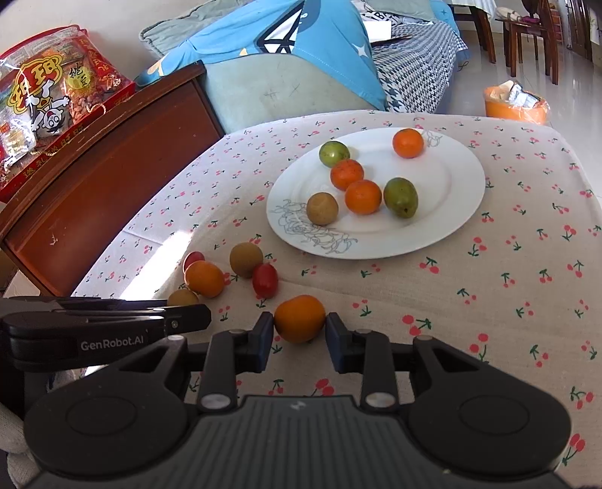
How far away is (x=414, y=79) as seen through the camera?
1.833 feet

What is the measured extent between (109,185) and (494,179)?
1.662 feet

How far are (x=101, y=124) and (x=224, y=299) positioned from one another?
34.5 centimetres

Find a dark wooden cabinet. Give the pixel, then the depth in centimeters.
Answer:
(94, 181), 34.0 centimeters

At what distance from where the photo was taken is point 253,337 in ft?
0.34

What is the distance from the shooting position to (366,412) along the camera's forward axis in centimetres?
5.3

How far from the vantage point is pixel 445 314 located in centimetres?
14.9

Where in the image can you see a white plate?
(452,181)

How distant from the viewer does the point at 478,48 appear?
1.88m

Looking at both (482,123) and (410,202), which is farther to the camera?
(482,123)

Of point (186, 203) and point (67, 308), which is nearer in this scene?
point (67, 308)

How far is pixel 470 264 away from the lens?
0.17 meters

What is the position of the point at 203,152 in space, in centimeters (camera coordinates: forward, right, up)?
(49.0, -18.3, 17.5)

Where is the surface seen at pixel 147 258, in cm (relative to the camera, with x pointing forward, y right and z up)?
(29.7, -18.1, -1.6)

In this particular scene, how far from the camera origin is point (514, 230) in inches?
6.59

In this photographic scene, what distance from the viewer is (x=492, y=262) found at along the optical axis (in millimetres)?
159

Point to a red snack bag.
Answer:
[45,113]

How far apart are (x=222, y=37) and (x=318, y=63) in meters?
0.19

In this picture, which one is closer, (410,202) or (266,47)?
(410,202)

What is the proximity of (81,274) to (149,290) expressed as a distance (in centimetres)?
20.9

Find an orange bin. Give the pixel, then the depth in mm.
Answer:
[512,110], 477 mm
